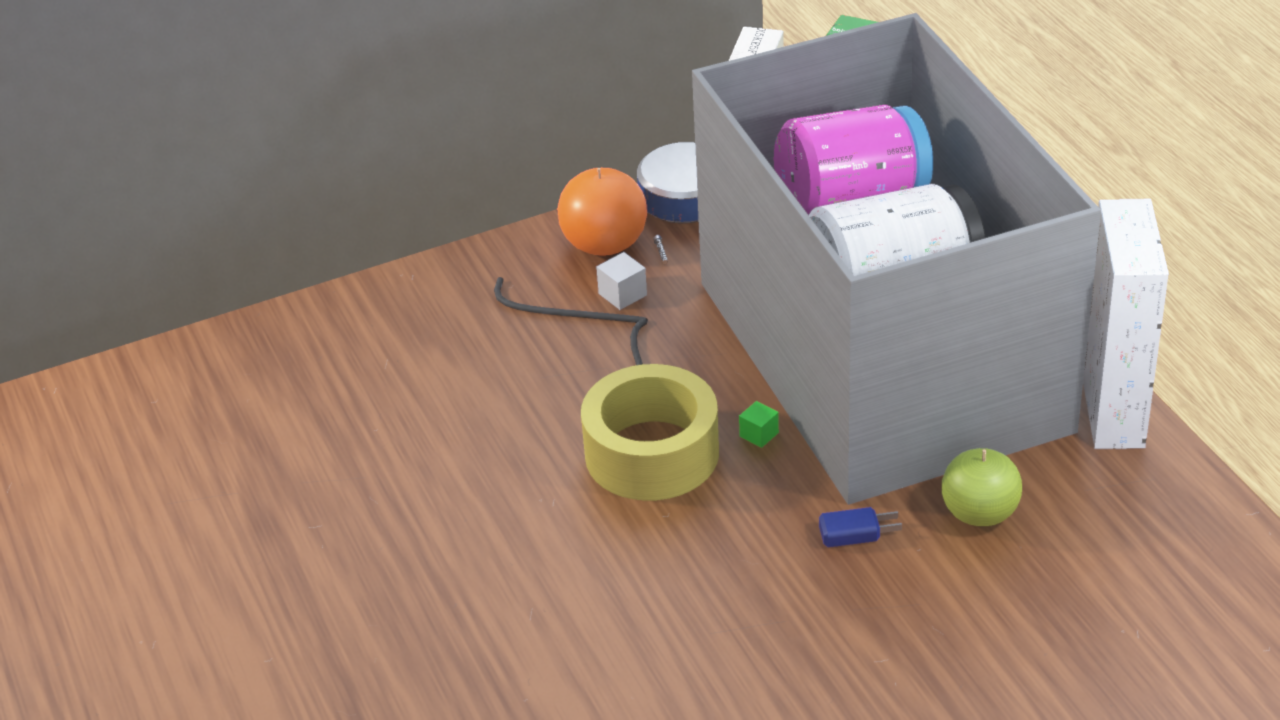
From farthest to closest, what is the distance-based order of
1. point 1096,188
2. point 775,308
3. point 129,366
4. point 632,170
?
point 1096,188
point 632,170
point 129,366
point 775,308

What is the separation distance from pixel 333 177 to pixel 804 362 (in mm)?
683

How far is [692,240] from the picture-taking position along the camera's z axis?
1.940 metres

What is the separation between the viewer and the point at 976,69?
3.321 meters

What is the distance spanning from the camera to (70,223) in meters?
2.078

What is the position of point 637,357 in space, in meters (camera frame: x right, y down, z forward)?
(-0.002, -0.002, 1.813)

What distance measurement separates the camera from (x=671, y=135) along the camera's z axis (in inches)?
91.72

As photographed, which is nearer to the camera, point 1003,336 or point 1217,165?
point 1003,336

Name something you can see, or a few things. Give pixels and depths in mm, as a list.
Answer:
- charger [854, 526]: 1635 mm
- block [759, 424]: 1718 mm

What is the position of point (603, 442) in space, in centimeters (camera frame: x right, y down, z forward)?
(-2.8, 6.4, 167.4)

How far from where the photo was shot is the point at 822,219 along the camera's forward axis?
5.502ft

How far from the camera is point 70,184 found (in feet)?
6.737

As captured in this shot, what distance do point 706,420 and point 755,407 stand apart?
0.063 metres

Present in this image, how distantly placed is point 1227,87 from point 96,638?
85.31 inches

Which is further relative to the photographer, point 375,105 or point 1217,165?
point 1217,165

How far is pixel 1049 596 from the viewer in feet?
5.225

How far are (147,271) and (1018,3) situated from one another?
5.805ft

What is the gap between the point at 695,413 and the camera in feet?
5.642
